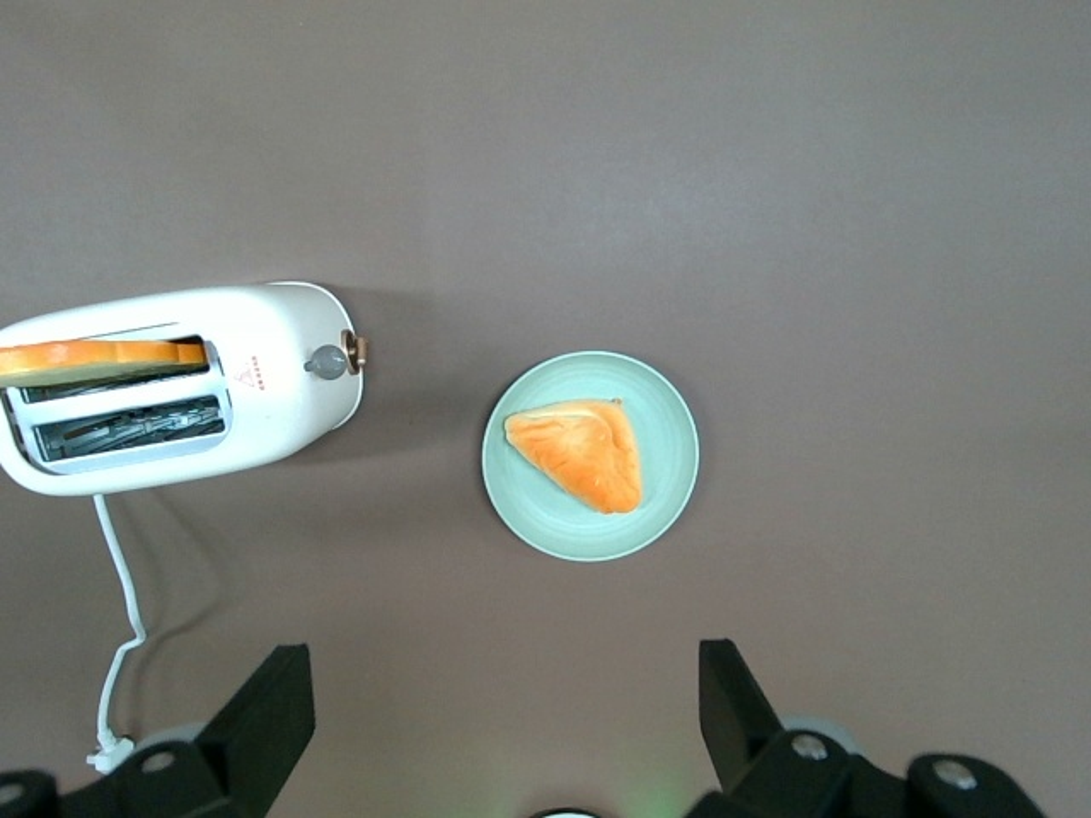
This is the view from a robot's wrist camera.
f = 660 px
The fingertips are 466 millimetres off the tabletop.
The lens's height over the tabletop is 609 millimetres.
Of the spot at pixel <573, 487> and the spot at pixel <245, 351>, the spot at pixel <573, 487> is lower.
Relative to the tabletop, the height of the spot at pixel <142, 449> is 152 millimetres.
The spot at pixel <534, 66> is 0 millimetres above the tabletop.
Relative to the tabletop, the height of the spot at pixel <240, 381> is 162 millimetres.
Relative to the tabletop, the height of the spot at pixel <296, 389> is 157 millimetres.
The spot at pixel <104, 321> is 162 millimetres above the tabletop.
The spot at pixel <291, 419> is 157 millimetres above the tabletop.
